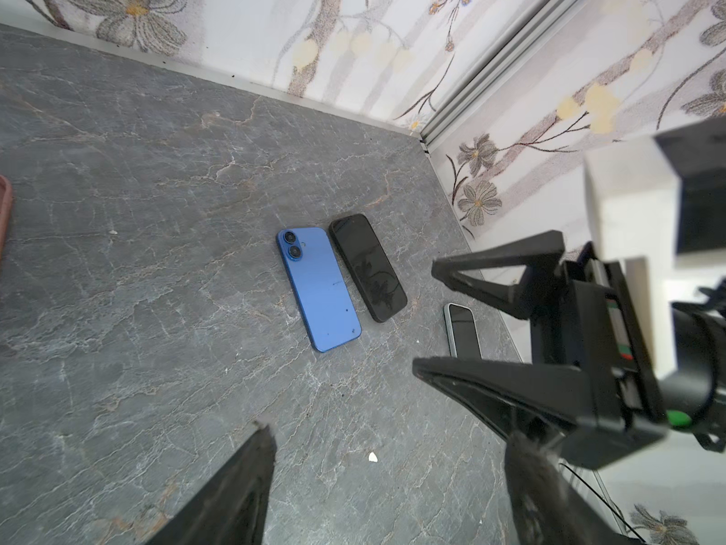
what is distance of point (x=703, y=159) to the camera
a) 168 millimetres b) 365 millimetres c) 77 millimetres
c
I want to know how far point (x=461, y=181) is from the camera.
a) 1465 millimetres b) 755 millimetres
b
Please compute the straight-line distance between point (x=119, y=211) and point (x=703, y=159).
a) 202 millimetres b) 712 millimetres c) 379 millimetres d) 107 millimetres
c
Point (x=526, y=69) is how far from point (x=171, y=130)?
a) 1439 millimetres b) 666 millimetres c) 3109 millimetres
b
